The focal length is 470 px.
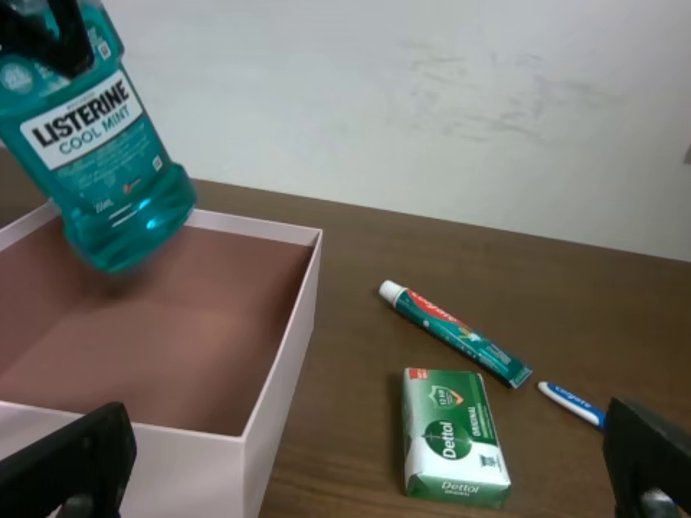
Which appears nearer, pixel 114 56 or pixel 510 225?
pixel 114 56

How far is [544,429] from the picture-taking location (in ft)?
1.06

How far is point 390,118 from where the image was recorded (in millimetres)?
570

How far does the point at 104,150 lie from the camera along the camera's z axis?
238 millimetres

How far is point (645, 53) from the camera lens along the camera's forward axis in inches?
19.52

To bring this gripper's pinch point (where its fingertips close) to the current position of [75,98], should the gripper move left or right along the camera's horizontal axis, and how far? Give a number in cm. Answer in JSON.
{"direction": "left", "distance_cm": 12.8}

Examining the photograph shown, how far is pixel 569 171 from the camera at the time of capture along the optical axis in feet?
1.87

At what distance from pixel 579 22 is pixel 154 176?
47.2cm

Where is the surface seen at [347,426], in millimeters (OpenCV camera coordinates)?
(2, 110, 307)

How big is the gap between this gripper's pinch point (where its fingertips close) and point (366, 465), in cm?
21.0

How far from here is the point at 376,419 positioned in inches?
12.38

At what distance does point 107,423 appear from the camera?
0.286ft

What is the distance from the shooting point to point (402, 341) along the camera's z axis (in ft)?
1.28

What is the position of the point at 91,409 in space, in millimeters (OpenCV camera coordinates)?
(-160, 95, 297)

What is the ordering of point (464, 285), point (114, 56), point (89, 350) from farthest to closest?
point (464, 285)
point (89, 350)
point (114, 56)

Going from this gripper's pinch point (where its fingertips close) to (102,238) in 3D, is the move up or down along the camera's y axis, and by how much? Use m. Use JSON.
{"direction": "up", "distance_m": 0.046}

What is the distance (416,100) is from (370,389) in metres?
0.36

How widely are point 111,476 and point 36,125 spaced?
0.616 ft

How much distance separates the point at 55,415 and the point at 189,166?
0.51 m

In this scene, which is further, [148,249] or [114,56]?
[148,249]

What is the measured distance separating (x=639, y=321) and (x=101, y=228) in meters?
0.49

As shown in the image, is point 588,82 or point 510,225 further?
point 510,225

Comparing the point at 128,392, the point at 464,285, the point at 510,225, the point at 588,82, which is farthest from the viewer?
the point at 510,225

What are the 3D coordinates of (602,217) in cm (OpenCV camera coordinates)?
(33.4, -5.3, 59.4)

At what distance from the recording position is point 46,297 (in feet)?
1.12

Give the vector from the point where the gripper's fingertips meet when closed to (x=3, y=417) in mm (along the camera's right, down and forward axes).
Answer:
(-134, 27, 87)

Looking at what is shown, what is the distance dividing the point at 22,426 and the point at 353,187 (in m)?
0.49
